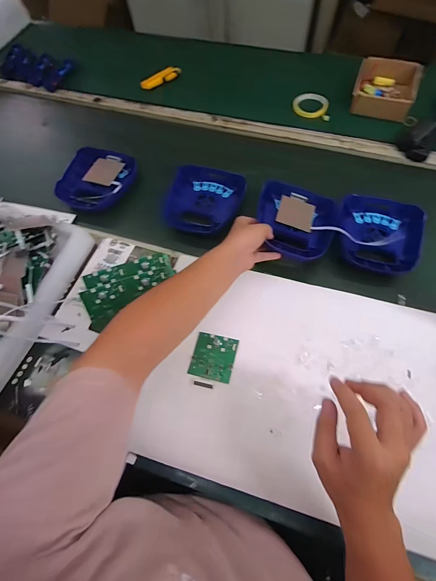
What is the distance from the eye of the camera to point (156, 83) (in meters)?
0.859

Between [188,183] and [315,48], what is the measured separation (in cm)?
166.7

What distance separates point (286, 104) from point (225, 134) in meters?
0.183

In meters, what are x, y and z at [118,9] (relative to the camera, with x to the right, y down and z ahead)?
(-0.631, -1.786, 1.893)

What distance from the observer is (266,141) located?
78.5 centimetres

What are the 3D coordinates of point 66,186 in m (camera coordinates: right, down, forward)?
(-0.354, -0.242, 0.688)

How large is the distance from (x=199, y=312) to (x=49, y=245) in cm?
36.5

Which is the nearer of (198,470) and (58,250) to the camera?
(198,470)

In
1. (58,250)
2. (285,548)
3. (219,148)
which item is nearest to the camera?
(285,548)

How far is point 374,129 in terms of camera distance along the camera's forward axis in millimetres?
742

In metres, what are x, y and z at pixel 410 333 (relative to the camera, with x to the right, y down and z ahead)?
(0.340, 0.076, 0.496)

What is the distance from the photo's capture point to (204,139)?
0.793 m

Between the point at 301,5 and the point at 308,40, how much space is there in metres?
0.162

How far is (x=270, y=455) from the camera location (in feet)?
1.406

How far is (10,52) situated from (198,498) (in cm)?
139.0

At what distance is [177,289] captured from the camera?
15.39 inches

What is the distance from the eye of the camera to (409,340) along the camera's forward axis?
19.38 inches

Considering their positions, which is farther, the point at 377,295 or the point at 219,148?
the point at 219,148

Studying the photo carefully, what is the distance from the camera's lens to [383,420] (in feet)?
0.936

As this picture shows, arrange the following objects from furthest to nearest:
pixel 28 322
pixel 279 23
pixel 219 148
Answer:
1. pixel 279 23
2. pixel 219 148
3. pixel 28 322

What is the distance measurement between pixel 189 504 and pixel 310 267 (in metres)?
0.475

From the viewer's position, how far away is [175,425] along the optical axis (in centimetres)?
45.5

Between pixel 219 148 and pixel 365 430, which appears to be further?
pixel 219 148
